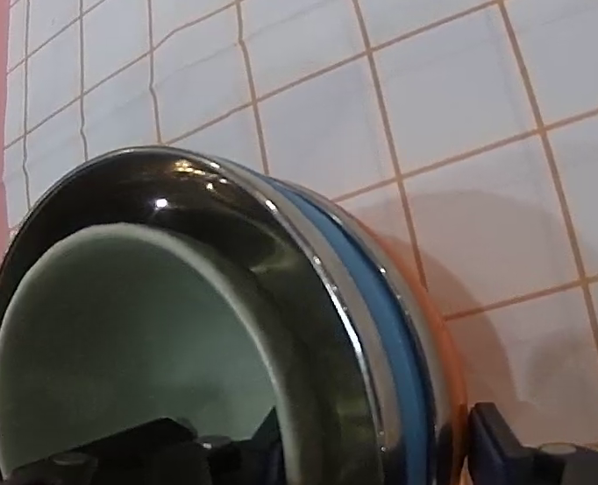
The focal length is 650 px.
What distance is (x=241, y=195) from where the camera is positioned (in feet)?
0.411

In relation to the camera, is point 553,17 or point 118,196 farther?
point 553,17

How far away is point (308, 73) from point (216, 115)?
0.144 ft

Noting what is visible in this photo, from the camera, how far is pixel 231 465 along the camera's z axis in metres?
0.099

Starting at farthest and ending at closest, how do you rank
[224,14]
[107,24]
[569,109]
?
[107,24] → [224,14] → [569,109]

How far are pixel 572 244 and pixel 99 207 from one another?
0.131m

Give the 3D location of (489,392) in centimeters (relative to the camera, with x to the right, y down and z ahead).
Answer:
(5.8, 4.6, 19.1)

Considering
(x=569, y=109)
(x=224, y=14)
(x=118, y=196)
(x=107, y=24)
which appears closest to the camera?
(x=118, y=196)

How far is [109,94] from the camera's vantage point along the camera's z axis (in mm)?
298

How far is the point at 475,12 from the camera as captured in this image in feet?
0.673

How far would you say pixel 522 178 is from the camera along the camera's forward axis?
19.2 centimetres

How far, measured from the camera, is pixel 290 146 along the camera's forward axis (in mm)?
239

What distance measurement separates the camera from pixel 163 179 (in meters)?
0.129

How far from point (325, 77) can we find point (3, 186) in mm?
206

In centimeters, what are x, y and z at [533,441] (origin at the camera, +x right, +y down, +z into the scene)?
(6.9, 6.0, 18.2)

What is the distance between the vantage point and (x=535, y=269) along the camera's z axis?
18.8 cm

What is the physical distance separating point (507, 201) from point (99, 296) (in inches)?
4.81

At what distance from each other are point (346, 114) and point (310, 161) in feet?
0.069

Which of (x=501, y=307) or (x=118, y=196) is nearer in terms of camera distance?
(x=118, y=196)

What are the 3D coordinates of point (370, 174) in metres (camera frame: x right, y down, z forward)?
(0.024, -0.023, 0.221)

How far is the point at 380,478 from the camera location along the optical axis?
0.338 feet

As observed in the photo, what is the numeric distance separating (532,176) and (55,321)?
0.461 feet

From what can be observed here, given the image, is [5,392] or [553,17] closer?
[5,392]
